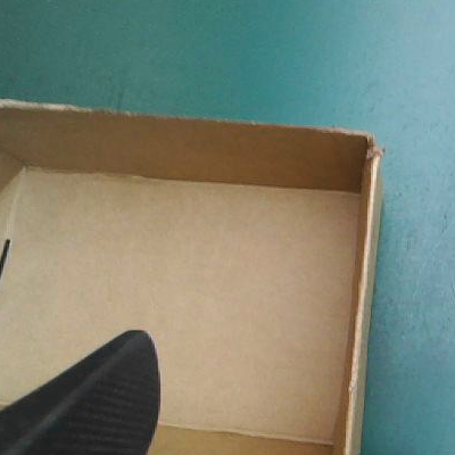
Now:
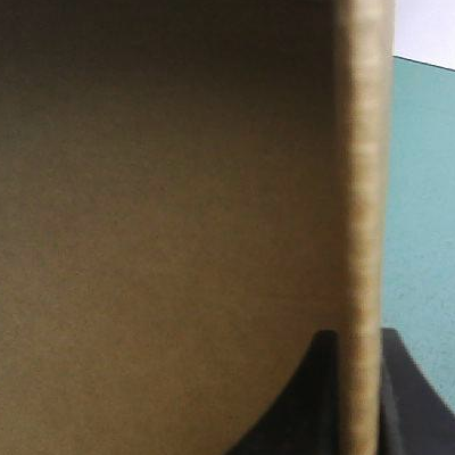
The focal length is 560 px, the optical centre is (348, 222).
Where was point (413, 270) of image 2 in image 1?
[416, 99]
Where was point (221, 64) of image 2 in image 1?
out of view
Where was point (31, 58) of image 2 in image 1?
out of view
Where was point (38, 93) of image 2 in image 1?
out of view
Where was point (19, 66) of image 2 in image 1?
out of view
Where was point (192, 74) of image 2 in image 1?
out of view
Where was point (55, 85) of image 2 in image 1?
out of view
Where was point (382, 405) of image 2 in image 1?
on the gripper
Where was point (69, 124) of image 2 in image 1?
out of view
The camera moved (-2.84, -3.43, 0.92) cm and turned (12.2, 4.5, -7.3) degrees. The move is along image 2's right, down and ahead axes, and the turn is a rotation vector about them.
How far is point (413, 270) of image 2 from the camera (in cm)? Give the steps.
Match in image 1: (416, 99)
Lens distortion: small
Without the rotation = (416, 99) rotated by (-12.2, -4.5, 7.3) degrees = (378, 227)
Shift in y = 227 − 270 = -43 px
Pixels from centre = 227 − 222 = 5 px
Depth = (focal length × move down − pixels from centre × move ahead) ÷ shift = (560 × (-3.43) − 5 × 0.92) ÷ (-43) = (-1920.8 − 4.6) ÷ (-43) = -1925.4 ÷ (-43) = 44.8 cm
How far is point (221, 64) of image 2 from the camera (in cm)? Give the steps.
Match in image 1: out of view, so can't triangulate
Depth by eye ≈ 16.8 cm
